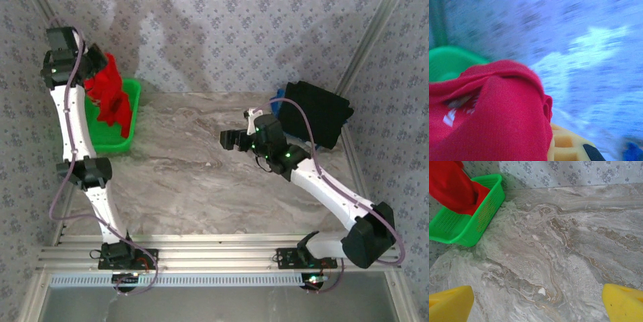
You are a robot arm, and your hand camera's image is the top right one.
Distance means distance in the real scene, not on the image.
The spot at pixel (636, 103) and the spot at pixel (484, 25) sit about 52 cm from each other.
The spot at pixel (598, 86) and the spot at pixel (546, 40) sit about 22 cm from each other.
The spot at pixel (481, 61) and the spot at pixel (584, 31) sit about 30 cm from each other.
Of the spot at pixel (598, 86) and the spot at pixel (546, 40), nearest the camera position is the spot at pixel (546, 40).
Along the camera's viewing axis, the spot at pixel (548, 51) is 34 cm out.
The distance from the camera to the spot at pixel (484, 25) is 32 cm.
The spot at pixel (481, 61) has a depth from the camera of 40 cm.
